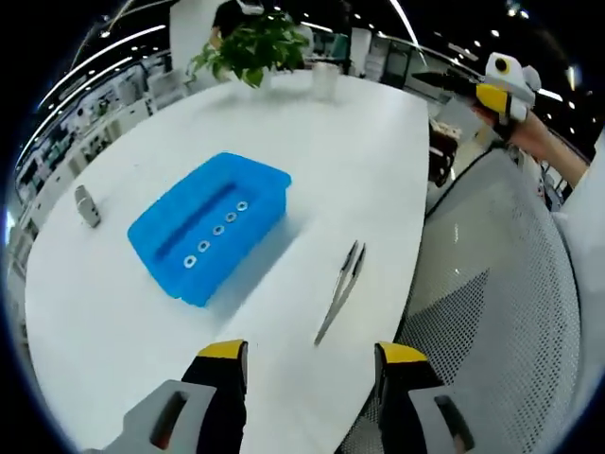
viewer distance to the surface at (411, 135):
45.1 centimetres.
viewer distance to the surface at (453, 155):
78.2 centimetres.
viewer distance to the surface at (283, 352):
15.4 centimetres.
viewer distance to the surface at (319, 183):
27.9 centimetres.
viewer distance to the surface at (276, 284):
19.0 centimetres.
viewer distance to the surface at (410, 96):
94.3 centimetres.
